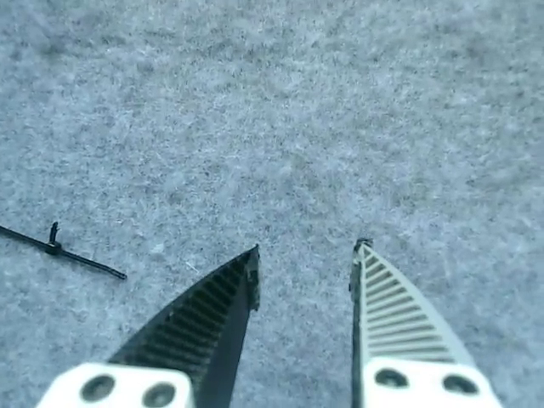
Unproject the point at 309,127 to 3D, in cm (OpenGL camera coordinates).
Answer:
(1.6, 3.2, -15.9)

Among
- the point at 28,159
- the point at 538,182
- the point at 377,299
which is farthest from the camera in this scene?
the point at 28,159

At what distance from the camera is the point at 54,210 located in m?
0.168

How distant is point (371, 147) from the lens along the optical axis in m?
0.156

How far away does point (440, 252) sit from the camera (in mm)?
151

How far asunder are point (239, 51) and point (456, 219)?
113 mm

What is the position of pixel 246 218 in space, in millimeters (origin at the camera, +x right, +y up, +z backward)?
(-10, -6, -159)

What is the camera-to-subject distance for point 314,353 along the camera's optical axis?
0.503ft

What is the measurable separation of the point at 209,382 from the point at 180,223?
0.087 metres

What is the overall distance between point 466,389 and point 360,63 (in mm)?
127

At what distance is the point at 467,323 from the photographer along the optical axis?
14.8 cm

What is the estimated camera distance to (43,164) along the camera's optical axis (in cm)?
17.0

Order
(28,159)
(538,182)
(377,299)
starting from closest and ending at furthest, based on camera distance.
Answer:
1. (377,299)
2. (538,182)
3. (28,159)

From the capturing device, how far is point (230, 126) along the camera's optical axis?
0.532ft

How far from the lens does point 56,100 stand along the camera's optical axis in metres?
0.171

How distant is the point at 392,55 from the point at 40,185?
0.526 feet

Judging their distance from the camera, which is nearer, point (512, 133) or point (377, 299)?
point (377, 299)

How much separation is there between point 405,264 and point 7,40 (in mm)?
202

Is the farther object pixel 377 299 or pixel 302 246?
pixel 302 246

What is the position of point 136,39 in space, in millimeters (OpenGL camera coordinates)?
(-59, 72, -169)

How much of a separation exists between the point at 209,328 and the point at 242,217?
0.223 feet

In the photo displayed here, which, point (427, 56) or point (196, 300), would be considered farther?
point (427, 56)

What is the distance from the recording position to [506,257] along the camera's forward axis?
14.9cm
